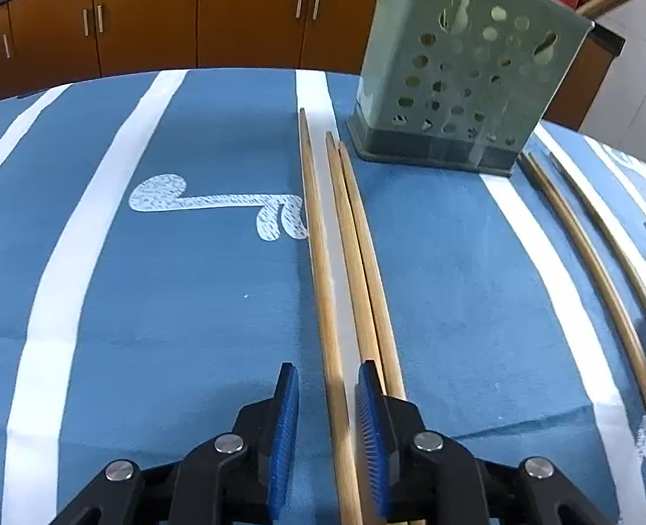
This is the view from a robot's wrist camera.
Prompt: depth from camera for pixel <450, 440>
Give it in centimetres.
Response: 7.1 cm

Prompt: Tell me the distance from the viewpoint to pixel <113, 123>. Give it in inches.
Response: 8.9 in

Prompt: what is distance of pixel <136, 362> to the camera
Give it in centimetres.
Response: 12.2 cm

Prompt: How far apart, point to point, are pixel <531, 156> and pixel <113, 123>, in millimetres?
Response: 343 mm

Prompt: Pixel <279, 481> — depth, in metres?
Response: 0.070 m

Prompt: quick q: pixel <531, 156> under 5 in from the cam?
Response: No

